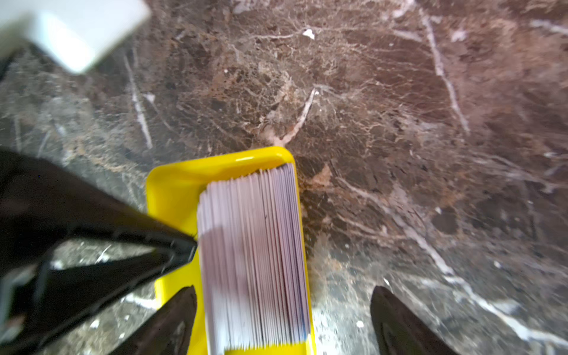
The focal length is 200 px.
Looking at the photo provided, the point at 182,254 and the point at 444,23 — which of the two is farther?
the point at 444,23

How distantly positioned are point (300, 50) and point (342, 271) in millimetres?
159

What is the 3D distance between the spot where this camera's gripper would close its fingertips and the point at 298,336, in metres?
0.025

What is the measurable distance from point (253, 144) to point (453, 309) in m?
0.176

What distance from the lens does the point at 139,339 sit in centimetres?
6.2

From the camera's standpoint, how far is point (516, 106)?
12.8 cm

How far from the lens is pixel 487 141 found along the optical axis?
0.131 m

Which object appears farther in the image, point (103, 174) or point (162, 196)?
point (103, 174)

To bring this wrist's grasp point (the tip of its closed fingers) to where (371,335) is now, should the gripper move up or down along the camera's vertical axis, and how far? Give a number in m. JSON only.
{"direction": "down", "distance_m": 0.049}

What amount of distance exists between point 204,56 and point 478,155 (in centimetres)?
21.4

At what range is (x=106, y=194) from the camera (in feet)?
0.309

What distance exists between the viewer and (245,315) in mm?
106

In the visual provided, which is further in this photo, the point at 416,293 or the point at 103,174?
the point at 103,174

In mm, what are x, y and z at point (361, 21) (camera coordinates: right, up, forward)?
(58, 112, 146)

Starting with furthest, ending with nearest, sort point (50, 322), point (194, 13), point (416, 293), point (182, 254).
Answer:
1. point (194, 13)
2. point (416, 293)
3. point (182, 254)
4. point (50, 322)

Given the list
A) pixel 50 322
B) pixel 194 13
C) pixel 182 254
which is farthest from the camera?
pixel 194 13

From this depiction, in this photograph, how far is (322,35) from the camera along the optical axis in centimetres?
15.0

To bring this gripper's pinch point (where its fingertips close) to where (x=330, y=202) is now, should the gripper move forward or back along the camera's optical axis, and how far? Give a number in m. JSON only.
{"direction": "forward", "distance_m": 0.053}

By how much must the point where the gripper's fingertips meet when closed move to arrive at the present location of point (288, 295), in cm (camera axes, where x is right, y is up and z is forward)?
(0.4, -0.3, 0.8)

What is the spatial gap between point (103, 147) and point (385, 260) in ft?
0.834

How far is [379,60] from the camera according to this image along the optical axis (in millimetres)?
143

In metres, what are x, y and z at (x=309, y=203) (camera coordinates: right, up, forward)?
(0.020, -0.014, 0.150)

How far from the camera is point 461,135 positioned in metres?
0.133

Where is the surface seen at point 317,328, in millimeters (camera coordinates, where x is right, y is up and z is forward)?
(26, -99, 147)

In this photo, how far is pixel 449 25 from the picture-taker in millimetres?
136

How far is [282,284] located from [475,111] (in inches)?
6.36

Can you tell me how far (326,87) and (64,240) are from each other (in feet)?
0.524
